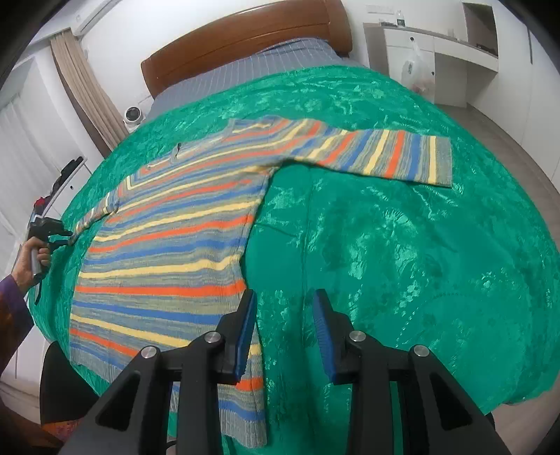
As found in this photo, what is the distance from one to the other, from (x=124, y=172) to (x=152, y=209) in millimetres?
394

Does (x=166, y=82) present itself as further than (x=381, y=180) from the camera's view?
Yes

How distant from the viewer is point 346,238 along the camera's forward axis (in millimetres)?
197

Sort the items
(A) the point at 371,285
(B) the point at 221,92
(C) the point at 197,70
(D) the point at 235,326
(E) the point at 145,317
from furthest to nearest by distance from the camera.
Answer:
(C) the point at 197,70
(B) the point at 221,92
(E) the point at 145,317
(A) the point at 371,285
(D) the point at 235,326

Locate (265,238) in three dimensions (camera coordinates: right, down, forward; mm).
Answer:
(-19, -2, 214)

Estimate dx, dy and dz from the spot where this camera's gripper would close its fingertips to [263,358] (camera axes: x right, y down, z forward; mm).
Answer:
(-17, 58, 24)

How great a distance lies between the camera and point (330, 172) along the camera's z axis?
0.875 ft

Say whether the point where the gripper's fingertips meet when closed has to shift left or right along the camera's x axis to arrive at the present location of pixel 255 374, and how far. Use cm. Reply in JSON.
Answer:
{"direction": "left", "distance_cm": 2.3}

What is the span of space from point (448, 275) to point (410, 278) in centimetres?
3.9

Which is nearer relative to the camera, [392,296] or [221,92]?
[392,296]

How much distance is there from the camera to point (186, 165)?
37.2cm

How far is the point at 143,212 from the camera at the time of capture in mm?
310

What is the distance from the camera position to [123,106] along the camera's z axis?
1556mm

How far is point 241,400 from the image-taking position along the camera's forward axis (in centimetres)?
13.3

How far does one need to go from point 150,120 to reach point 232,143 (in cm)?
117.4

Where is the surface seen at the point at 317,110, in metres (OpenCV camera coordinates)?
(0.071, -0.277, 0.397)

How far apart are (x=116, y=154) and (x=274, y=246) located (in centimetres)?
107.7

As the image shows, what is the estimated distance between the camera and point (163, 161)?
43.5 centimetres

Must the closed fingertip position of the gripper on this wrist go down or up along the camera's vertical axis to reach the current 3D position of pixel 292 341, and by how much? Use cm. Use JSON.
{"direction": "down", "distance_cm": 4.2}

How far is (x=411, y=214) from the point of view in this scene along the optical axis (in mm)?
195

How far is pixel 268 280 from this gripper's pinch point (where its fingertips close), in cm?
5.9

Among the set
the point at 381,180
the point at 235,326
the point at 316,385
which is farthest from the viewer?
the point at 381,180

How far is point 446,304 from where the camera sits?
135 millimetres

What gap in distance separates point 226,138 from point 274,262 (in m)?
0.32

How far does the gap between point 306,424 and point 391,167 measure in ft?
0.96

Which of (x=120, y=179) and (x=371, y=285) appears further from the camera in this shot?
(x=120, y=179)

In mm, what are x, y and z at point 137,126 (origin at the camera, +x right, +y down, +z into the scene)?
(-1524, -1177, 1615)
